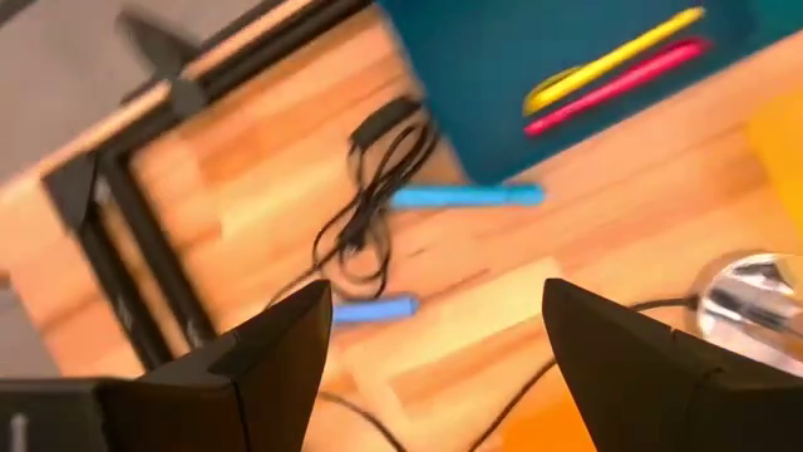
Determine how far the end effector tips are from the coil located at (375, 188). No need to be exact. Reply in plain English.
About 235 mm straight-line.
